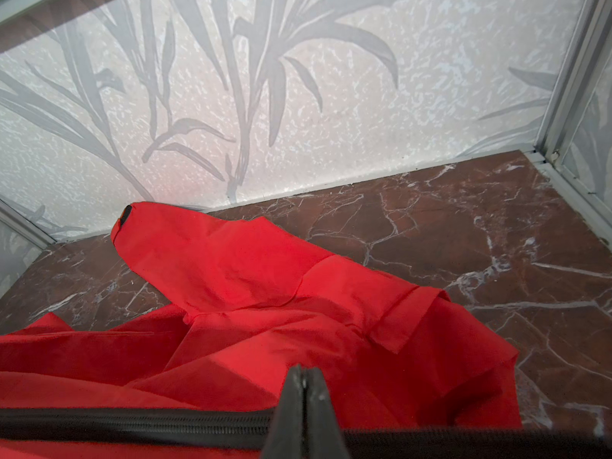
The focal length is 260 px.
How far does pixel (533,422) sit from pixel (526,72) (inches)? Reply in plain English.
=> Just about 17.2 inches.
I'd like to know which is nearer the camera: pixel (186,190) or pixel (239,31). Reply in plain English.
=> Should be pixel (239,31).
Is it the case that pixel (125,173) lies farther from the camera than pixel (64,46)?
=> yes
